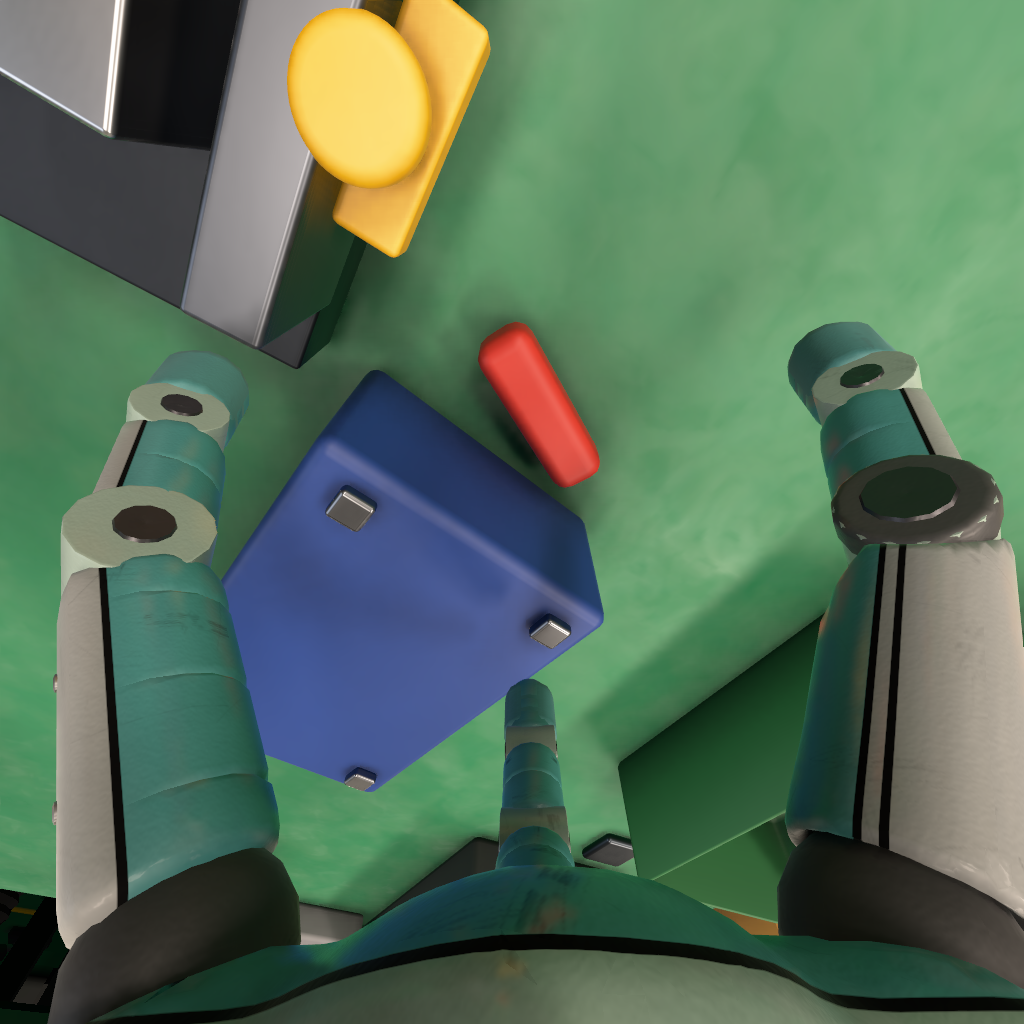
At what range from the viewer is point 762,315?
0.212 m

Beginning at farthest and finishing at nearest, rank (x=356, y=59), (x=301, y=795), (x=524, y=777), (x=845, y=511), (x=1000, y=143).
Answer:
(x=301, y=795)
(x=1000, y=143)
(x=524, y=777)
(x=356, y=59)
(x=845, y=511)

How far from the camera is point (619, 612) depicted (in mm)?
316

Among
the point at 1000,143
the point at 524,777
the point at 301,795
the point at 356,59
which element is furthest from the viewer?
the point at 301,795

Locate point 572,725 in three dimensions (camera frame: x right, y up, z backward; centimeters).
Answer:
(4.9, -17.3, -38.9)

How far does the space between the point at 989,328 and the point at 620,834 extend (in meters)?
0.517

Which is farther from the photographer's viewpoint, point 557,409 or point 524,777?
point 557,409

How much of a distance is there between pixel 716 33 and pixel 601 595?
0.854 feet

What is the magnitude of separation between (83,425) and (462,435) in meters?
0.192

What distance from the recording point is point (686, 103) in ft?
0.563

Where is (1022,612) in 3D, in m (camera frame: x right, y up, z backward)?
(0.337, -0.066, -0.317)

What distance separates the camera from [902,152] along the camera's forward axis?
0.589 ft

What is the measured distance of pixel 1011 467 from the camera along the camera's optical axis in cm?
25.5

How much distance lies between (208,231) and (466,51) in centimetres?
6.8

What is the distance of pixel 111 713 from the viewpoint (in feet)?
0.162

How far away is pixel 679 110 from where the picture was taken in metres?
0.173

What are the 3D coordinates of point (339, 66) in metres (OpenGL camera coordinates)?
(-0.033, 0.084, -0.091)

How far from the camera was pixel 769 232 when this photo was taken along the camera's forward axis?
0.637 ft

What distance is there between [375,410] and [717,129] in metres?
0.165

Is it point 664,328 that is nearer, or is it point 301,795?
point 664,328

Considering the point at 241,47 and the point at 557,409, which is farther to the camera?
the point at 557,409

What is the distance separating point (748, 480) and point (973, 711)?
0.760 feet

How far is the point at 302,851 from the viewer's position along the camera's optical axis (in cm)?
52.3
